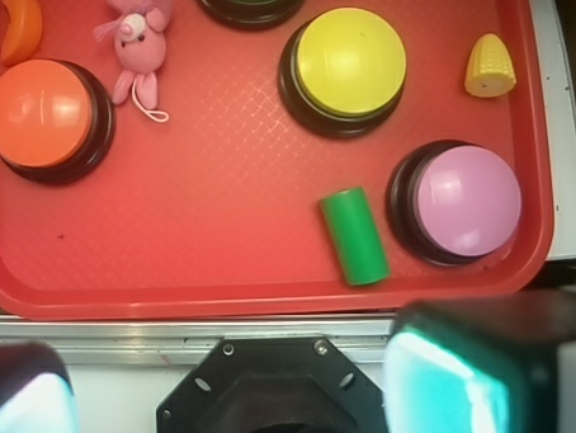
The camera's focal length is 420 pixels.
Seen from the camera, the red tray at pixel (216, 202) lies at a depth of 29.1 centimeters.
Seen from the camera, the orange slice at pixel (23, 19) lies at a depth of 26.2 centimeters.
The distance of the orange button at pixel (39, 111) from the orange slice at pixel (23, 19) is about 7.5 centimeters.
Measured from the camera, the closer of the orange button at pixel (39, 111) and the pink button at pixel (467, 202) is the orange button.
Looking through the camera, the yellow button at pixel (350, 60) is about 26.9 centimeters away.
